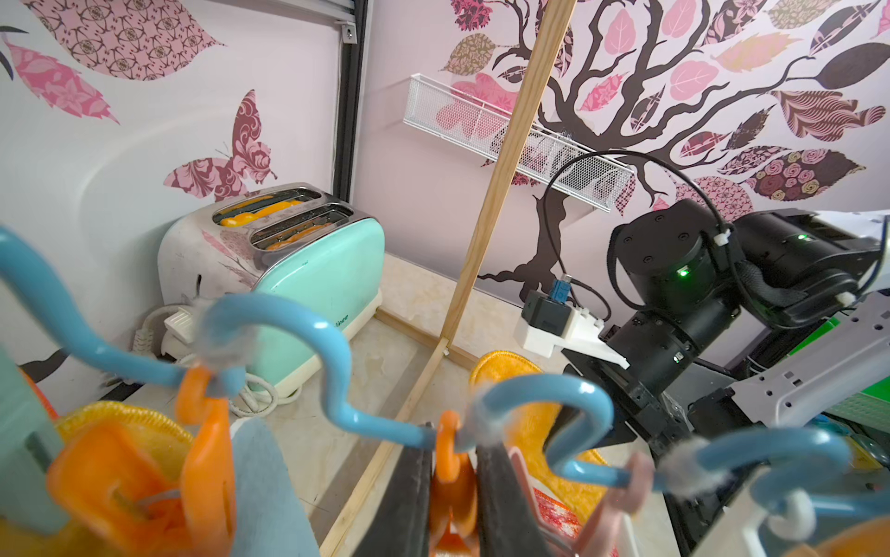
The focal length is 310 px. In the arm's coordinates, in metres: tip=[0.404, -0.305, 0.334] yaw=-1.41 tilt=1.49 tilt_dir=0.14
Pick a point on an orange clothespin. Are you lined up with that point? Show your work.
Orange clothespin: at (449, 482)
Where the gripper would land, going straight down: (449, 442)
Gap right in the image ≈ -0.002 m
Gap up in the image ≈ -0.016 m
Image right, in the arm's axes = (cos(yaw), sin(yaw)) = (cos(-1.41), sin(-1.41)) = (0.160, -0.987)
Image up, in the arm's axes = (-sin(yaw), cos(yaw)) = (0.987, 0.160)
Move = gap right × image right + gap up × image up = -0.002 × (0.160, -0.987) + (-0.016) × (0.987, 0.160) = (-0.016, -0.001) m
New position = tip + move = (0.404, -0.305) + (-0.016, -0.001) = (0.388, -0.306) m
Distance to move = √((-0.016)² + (-0.001)²) = 0.016 m
Lined up (within 0.02 m)? 0.016 < 0.02, so yes
